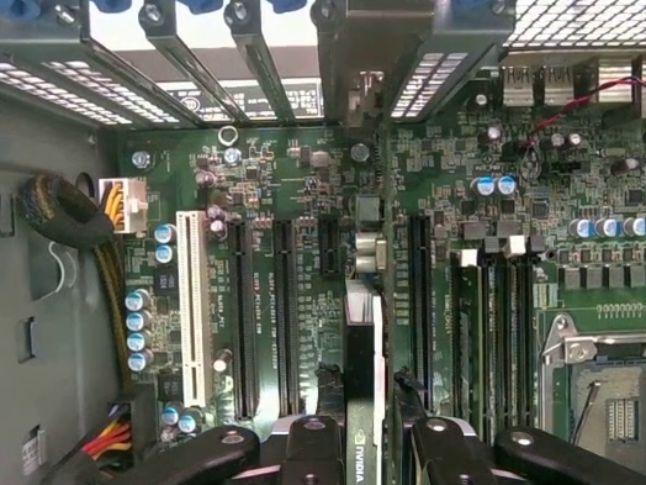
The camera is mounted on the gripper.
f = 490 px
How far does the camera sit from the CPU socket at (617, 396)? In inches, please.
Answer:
8.8 inches
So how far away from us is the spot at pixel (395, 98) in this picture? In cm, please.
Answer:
17.6 centimeters
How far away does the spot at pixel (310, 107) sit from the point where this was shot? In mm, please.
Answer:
194 millimeters
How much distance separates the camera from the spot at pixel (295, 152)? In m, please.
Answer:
0.223 meters
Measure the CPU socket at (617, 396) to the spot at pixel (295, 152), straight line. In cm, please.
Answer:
19.0 centimeters
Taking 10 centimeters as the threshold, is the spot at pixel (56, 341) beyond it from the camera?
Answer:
yes
